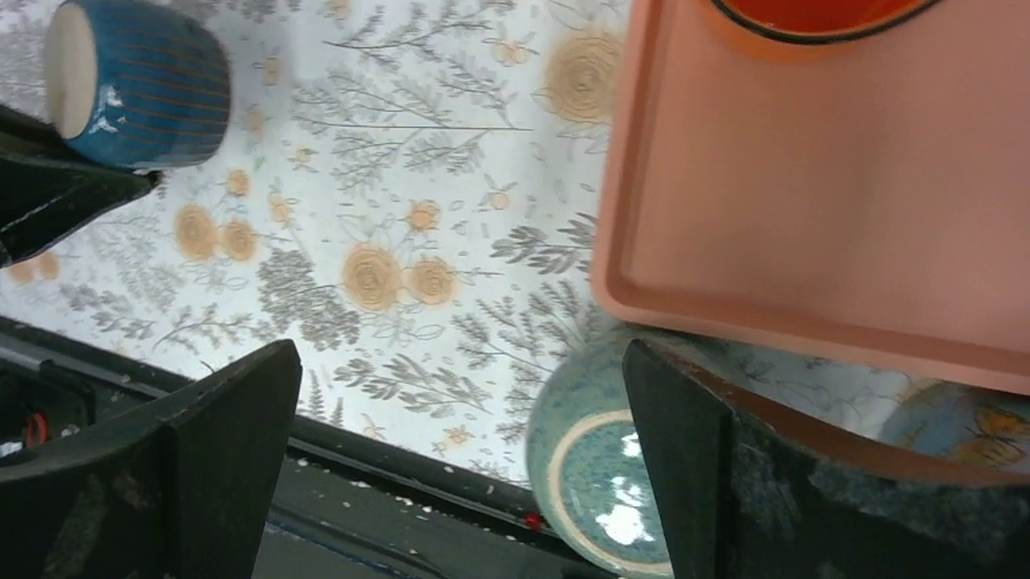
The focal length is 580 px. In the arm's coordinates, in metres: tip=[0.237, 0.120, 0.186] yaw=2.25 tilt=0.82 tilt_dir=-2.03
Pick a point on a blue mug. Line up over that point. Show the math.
Blue mug: pixel (136, 61)
Spot straight below the gripper: (584, 279)
Error right in the picture: about -0.201 m
Error up in the picture: about 0.103 m
Picture right, in the arm's axes = (cos(yaw), sin(yaw)) = (cos(2.25), sin(2.25)) = (-0.628, 0.778)
Picture up, in the arm's axes = (-sin(yaw), cos(yaw)) = (-0.778, -0.628)
Move = error right * picture right + error up * picture up = -0.201 * (-0.628, 0.778) + 0.103 * (-0.778, -0.628) = (0.046, -0.221) m
Target = tip + move = (0.237, 0.120) + (0.046, -0.221) = (0.283, -0.101) m
Length of the move = sqrt(0.046^2 + (-0.221)^2) = 0.226 m
Lined up before moving (within 0.02 m)? 0.226 >= 0.02, so no
